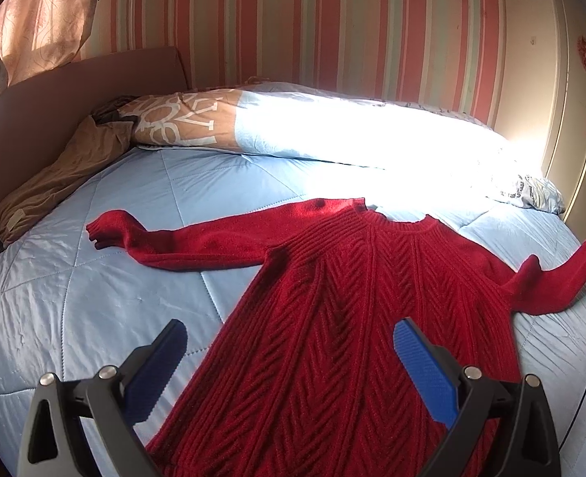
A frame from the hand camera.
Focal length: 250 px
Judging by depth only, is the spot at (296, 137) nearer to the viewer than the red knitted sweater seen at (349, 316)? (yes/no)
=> No
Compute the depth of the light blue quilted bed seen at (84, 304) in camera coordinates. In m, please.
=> I'd say 0.277 m.
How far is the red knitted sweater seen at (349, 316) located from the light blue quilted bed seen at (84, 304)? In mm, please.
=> 392 mm
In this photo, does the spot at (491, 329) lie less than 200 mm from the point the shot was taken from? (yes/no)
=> No
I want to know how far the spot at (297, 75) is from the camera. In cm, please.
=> The spot at (297, 75) sits about 136.9 cm away.
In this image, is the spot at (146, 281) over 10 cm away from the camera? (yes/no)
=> Yes
